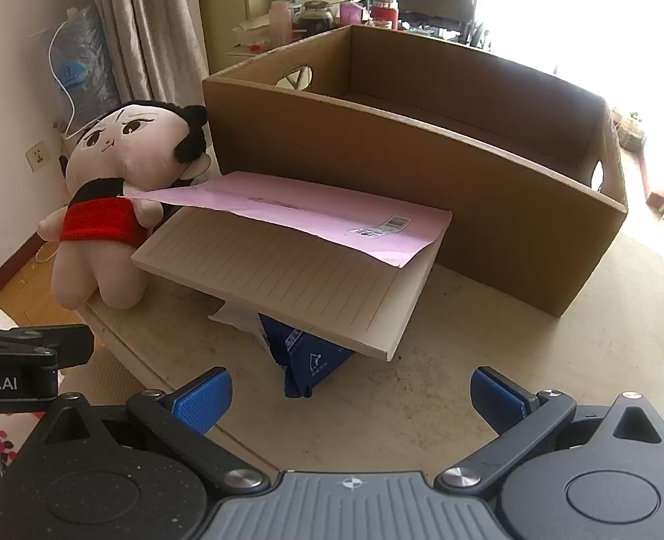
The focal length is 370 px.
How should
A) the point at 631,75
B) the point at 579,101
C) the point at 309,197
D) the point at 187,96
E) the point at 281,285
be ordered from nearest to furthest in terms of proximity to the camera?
the point at 281,285
the point at 309,197
the point at 579,101
the point at 187,96
the point at 631,75

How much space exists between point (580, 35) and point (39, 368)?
2395 millimetres

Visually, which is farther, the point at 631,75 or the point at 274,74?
the point at 631,75

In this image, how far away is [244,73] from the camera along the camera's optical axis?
338 millimetres

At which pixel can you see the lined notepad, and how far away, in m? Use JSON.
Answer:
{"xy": [296, 279], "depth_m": 0.207}

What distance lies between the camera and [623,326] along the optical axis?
0.846 ft

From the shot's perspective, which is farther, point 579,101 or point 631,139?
point 631,139

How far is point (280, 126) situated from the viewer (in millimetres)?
300

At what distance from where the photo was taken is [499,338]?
26.0 cm

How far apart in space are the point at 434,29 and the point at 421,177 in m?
1.40

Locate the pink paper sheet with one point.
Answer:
[306,209]

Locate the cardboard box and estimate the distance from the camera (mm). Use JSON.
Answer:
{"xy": [455, 179], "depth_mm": 246}

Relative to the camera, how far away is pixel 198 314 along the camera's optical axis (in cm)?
28.3

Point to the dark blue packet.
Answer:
(311, 360)

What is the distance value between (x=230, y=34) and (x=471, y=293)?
1340 mm

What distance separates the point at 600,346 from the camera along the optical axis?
247 mm

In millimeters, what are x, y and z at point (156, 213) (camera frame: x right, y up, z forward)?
(-137, 44, 268)

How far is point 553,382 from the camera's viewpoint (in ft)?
0.76

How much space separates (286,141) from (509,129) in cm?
31.0

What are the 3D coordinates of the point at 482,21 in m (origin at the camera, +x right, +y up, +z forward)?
(0.572, 0.990, 1.158)

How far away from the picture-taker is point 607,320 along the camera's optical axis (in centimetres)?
26.2

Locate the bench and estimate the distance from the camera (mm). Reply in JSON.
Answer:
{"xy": [531, 365], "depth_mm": 243}
